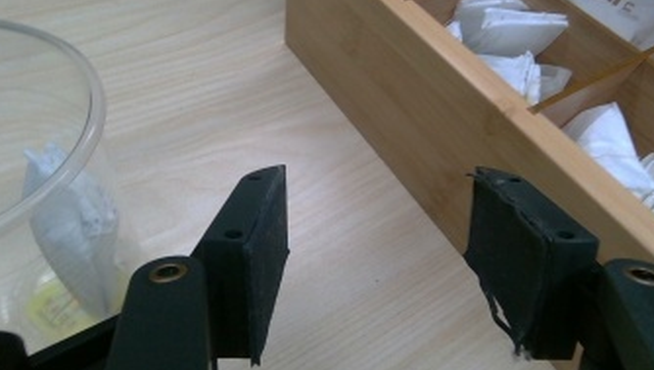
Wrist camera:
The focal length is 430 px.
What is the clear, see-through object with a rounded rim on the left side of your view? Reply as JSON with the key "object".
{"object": "clear plastic container"}
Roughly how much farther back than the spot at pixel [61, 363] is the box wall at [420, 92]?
The box wall at [420, 92] sits 0.106 m further back.
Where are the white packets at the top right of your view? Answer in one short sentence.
They are inside the compartments of the wooden box.
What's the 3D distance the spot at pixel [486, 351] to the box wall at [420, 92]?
Roughly 0.107 m.
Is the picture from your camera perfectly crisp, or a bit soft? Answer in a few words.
A bit soft and grainy
